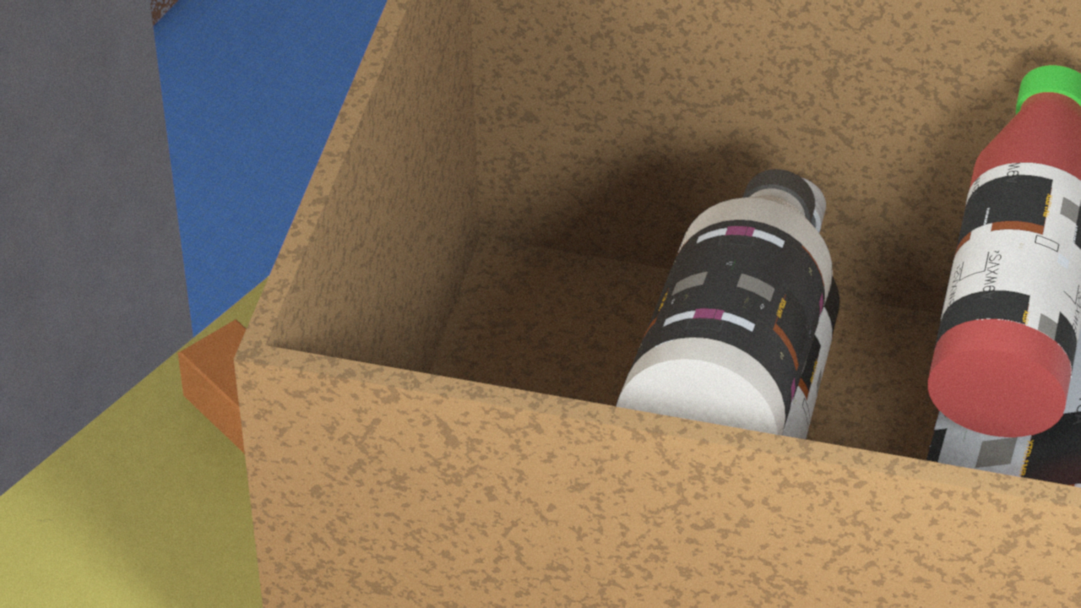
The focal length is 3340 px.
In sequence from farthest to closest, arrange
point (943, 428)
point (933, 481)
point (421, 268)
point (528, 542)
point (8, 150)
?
point (8, 150), point (421, 268), point (943, 428), point (528, 542), point (933, 481)

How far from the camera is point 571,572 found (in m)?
1.245

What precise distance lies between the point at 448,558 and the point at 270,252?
1635 millimetres

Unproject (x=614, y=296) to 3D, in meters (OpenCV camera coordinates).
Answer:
(0.034, -0.003, 1.528)

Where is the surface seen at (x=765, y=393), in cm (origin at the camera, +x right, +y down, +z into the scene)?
(8.3, 3.3, 123.4)

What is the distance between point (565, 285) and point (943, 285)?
0.567 feet

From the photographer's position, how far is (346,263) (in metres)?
1.311

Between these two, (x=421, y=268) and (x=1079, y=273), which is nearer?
(x=1079, y=273)

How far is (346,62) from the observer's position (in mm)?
3043

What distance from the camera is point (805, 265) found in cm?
130.7

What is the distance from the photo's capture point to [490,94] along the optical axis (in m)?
1.489

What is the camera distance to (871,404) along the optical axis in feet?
4.853

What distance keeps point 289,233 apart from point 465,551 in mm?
136

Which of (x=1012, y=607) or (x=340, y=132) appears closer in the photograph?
(x=1012, y=607)

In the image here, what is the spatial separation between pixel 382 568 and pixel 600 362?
0.255 m

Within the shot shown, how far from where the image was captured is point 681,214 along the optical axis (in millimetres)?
1513

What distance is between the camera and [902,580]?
1.202 meters
